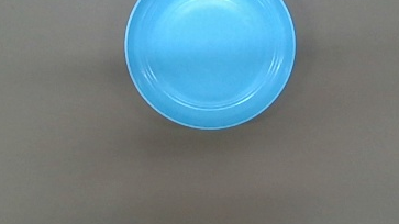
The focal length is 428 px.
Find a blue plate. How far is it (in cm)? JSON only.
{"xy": [209, 45], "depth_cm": 50.9}
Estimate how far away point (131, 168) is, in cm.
55.3
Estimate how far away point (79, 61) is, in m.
0.518
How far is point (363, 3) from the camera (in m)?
0.504
